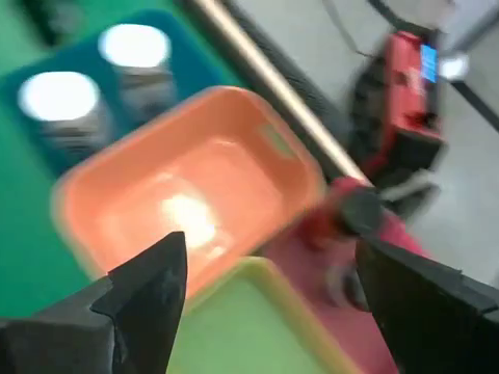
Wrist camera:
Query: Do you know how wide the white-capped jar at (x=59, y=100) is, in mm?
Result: 49mm
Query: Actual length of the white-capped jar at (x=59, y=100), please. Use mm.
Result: 76mm
